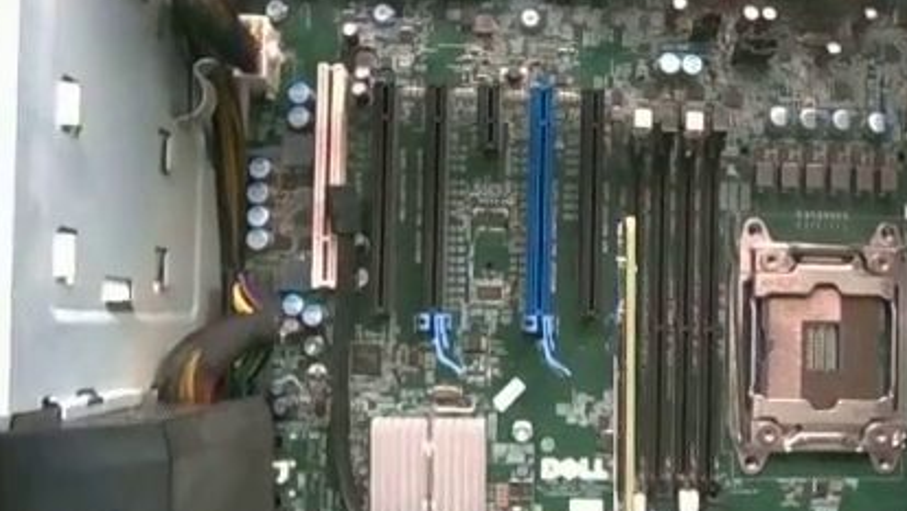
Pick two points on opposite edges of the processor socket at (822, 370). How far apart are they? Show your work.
Real span ≈ 8.3 cm
Edge pixels: (822, 246), (822, 450)
Apparent span = 450 - 246 = 204 px
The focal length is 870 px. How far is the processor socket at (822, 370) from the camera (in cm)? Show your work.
Distance from the camera = focal length × real span / apparent span = 870 × 8.3 / 204 = 35.4 cm
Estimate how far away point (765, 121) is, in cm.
35.3
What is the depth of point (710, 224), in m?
0.35
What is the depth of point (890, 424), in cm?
35.2
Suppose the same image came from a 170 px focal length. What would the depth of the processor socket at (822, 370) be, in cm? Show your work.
Distance from the camera = focal length × real span / apparent span = 170 × 8.3 / 204 = 6.9 cm
